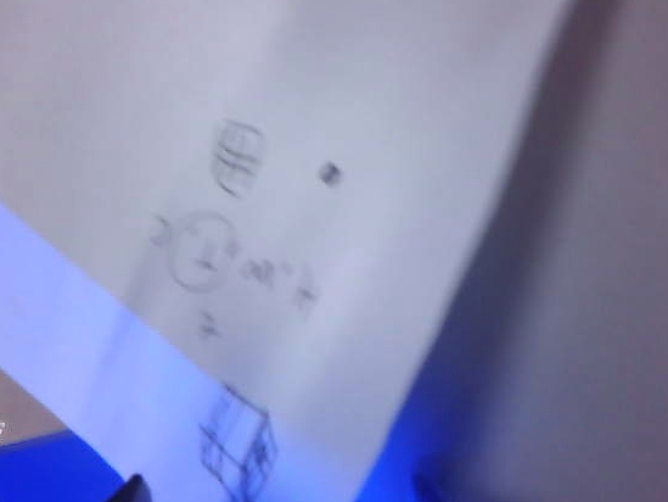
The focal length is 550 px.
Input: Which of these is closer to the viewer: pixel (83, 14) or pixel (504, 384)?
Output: pixel (504, 384)
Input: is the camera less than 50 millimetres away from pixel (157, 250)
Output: No
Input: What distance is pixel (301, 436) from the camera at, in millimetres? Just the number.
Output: 108
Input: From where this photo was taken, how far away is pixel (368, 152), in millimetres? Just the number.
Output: 100
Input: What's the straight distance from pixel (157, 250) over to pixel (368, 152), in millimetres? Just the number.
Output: 56
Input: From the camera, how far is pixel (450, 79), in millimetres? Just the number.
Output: 93
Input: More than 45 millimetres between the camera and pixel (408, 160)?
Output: Yes
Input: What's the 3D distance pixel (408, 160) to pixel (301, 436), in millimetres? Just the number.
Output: 57
